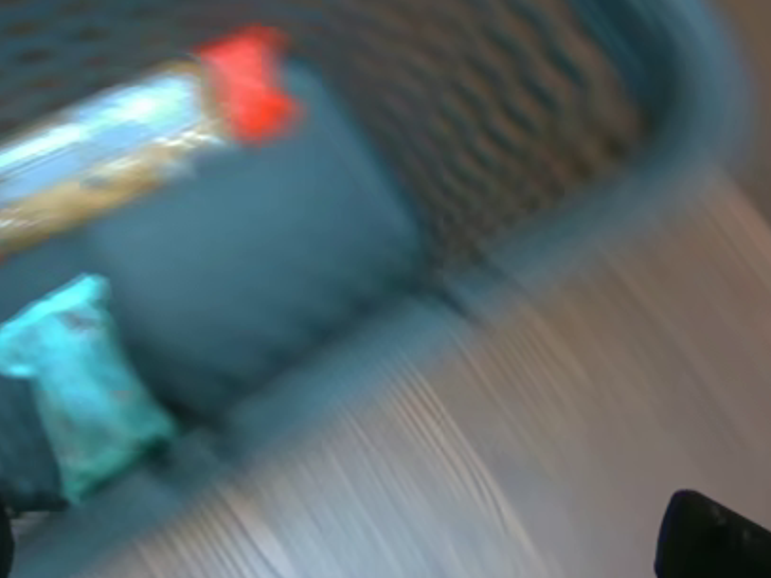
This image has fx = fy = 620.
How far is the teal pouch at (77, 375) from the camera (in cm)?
41.0
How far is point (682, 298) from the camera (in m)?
0.549
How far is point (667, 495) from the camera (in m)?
0.496
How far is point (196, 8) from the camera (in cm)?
40.3
